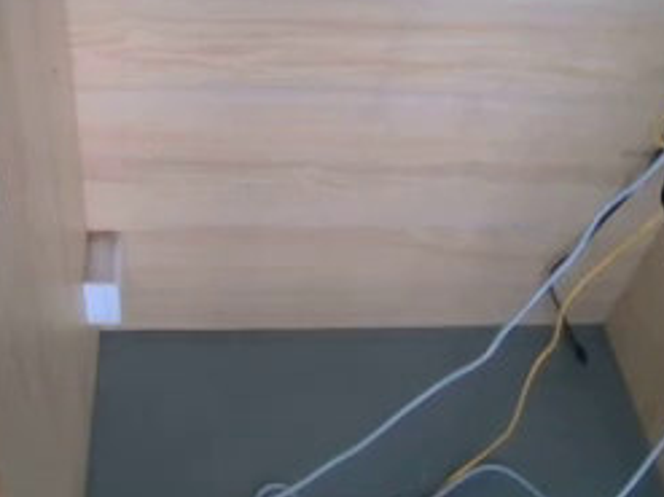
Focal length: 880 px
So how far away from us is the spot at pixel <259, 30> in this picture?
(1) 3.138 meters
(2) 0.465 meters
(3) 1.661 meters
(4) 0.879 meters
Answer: 4
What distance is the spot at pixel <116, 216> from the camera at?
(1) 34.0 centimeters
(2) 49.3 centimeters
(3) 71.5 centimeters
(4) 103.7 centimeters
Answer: 4
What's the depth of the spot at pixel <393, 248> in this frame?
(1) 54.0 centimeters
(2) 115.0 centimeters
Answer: 2
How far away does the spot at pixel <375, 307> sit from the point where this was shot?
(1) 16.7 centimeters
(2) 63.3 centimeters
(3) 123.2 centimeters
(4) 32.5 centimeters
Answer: 3
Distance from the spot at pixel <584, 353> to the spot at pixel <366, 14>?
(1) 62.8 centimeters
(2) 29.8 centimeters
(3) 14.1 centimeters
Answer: 1
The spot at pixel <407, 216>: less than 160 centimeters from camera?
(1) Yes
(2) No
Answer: 1
